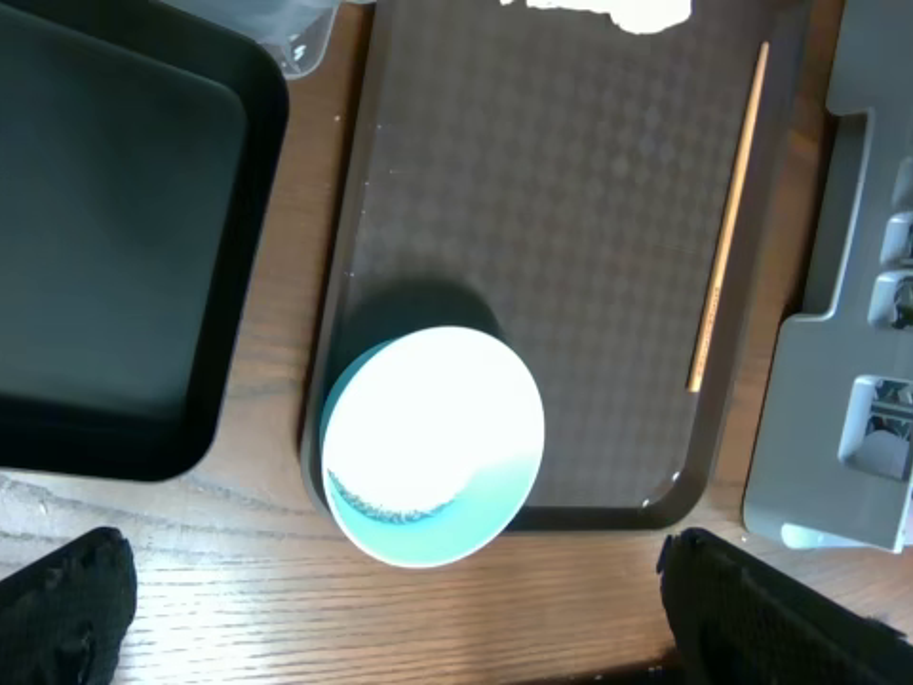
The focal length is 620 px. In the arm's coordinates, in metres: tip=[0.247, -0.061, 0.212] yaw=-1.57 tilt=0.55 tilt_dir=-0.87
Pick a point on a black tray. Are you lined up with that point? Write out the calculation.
Black tray: pixel (35, 139)
Where the gripper would land: (200, 365)
Gap right in the picture ≈ -0.064 m
Gap up in the picture ≈ 0.097 m
Picture right, in the arm's axes = (cos(yaw), sin(yaw)) = (cos(-1.57), sin(-1.57)) = (0.001, -1.000)
Picture up, in the arm's axes = (-sin(yaw), cos(yaw)) = (1.000, 0.001)
Move = gap right × picture right + gap up × picture up = -0.064 × (0.001, -1.000) + 0.097 × (1.000, 0.001) = (0.097, 0.064) m
Target = tip + move = (0.247, -0.061) + (0.097, 0.064) = (0.344, 0.003) m
Length of the move = √(0.097² + 0.064²) = 0.116 m
Lined up (within 0.02 m)? 0.116 ≥ 0.02, so no
